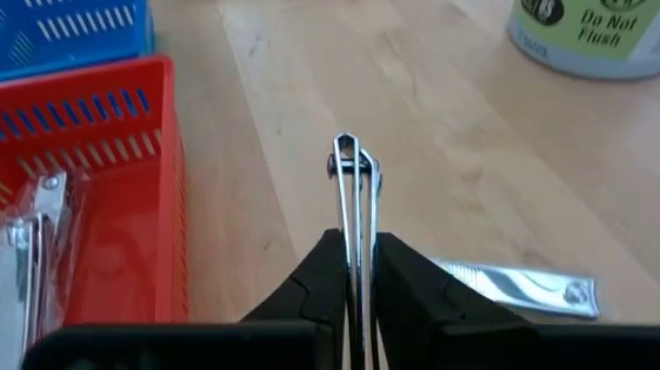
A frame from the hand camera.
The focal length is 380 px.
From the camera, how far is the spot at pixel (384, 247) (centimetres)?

About 9.4 cm

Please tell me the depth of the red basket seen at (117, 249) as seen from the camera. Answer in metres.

About 0.176 m

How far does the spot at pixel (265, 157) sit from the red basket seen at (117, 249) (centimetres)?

About 8.7 cm

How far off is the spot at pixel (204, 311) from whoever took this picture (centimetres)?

About 16.1 cm

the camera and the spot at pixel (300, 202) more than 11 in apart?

No

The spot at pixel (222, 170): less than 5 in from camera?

No

